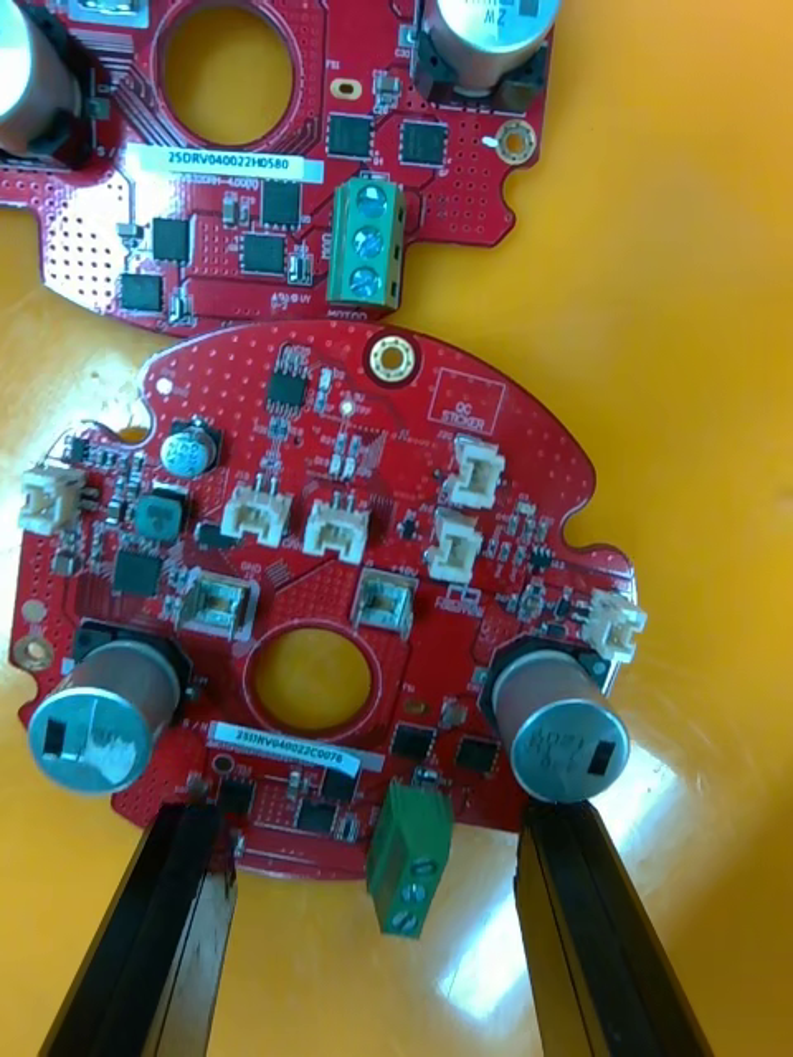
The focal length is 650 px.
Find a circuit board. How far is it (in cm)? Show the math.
Pixel: (342, 479)
Opposite edges: (203, 793), (429, 338)
Size in the image = sqrt((429 - 203)^2 + (793 - 338)^2) = 508 px
Real size: about 7.5 cm
Depth = focal length * real size / size in the image = 650 * 7.5 / 508 = 9.6 cm
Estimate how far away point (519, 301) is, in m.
0.104
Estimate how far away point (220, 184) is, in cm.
9.4
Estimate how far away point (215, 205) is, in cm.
9.5
